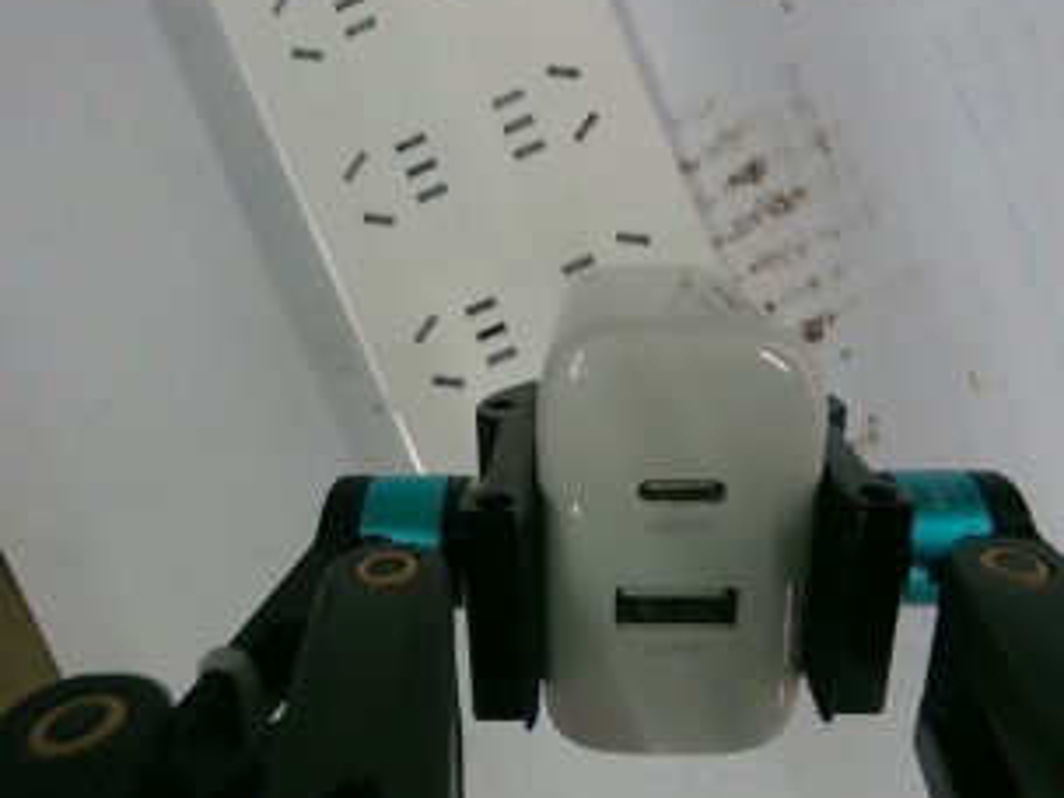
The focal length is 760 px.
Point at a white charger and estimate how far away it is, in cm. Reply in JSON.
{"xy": [680, 523], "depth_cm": 8.4}
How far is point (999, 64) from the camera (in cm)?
19.8
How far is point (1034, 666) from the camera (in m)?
0.058
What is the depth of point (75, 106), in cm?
20.8
